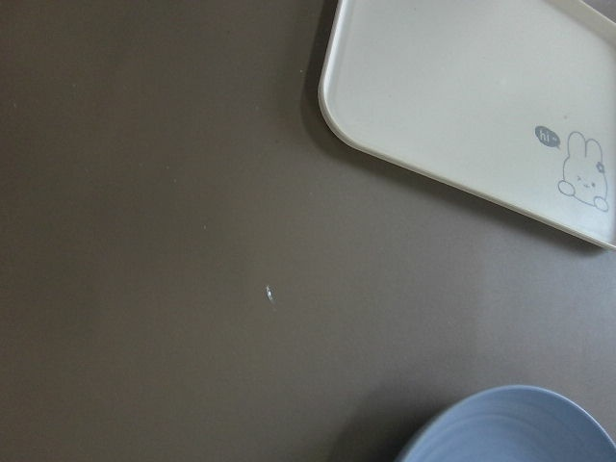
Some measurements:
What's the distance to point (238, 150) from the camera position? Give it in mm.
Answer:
~265 millimetres.
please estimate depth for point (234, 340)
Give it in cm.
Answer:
~24.5 centimetres.
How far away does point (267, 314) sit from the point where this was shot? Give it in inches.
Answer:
~10.0 inches.
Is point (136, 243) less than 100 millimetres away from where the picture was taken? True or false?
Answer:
False.
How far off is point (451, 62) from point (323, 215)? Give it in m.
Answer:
~0.167 metres.
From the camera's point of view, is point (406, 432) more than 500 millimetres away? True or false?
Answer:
False.
